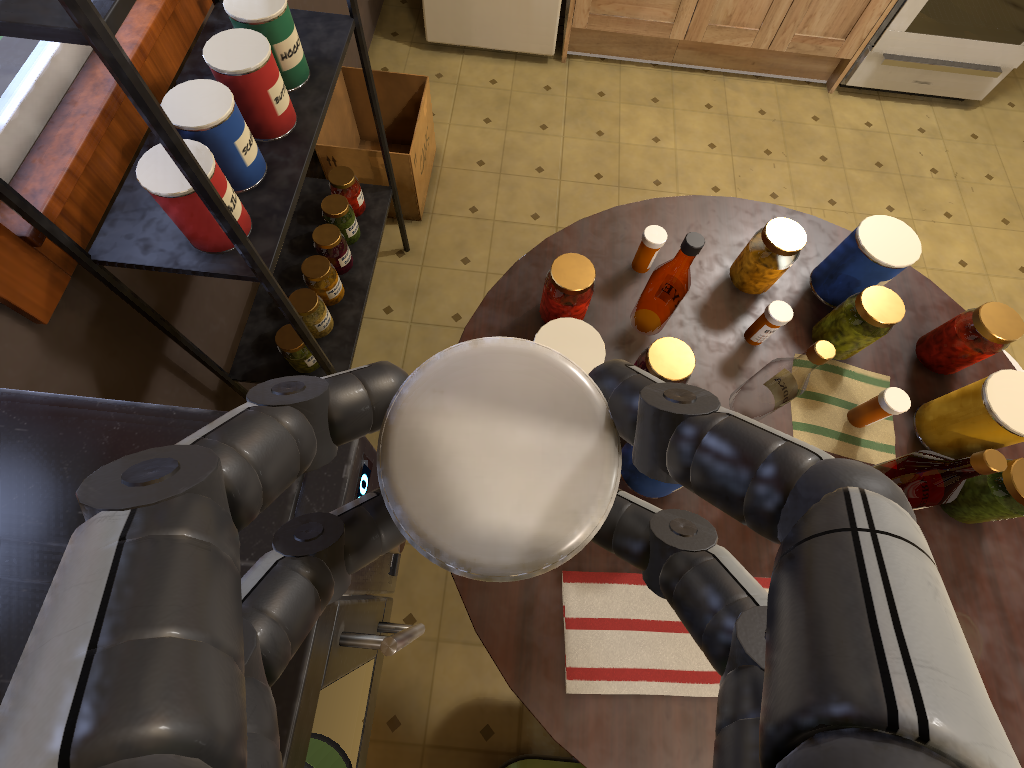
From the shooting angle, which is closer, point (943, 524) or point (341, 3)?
point (943, 524)

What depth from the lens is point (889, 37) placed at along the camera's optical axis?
1960mm

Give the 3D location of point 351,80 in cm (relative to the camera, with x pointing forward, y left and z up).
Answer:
(172.2, 55.0, 104.1)

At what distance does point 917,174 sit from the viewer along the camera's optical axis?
6.711 feet

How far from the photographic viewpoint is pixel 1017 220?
1.978 meters

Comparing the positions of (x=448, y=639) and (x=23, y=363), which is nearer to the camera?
(x=23, y=363)

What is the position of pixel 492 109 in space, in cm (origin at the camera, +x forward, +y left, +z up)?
(206.0, 8.0, 112.6)

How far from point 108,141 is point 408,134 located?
1214 mm

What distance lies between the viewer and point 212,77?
0.962m

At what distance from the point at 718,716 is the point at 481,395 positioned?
7.4 centimetres

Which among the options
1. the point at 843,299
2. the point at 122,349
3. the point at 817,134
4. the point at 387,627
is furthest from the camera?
the point at 817,134

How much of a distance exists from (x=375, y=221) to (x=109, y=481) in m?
1.491

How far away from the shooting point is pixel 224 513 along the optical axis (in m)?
0.073

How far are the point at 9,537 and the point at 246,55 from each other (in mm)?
793

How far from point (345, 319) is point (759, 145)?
5.978ft

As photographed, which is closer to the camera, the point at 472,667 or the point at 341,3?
the point at 472,667

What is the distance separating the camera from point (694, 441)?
0.093 m

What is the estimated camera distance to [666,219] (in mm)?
976

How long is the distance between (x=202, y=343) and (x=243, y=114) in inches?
22.83

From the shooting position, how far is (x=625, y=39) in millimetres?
2140

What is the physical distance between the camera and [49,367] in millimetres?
811

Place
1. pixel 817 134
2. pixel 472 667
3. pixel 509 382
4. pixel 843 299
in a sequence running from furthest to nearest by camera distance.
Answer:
pixel 817 134, pixel 472 667, pixel 843 299, pixel 509 382

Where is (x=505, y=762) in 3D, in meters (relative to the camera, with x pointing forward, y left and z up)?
(1.156, 0.015, -0.871)
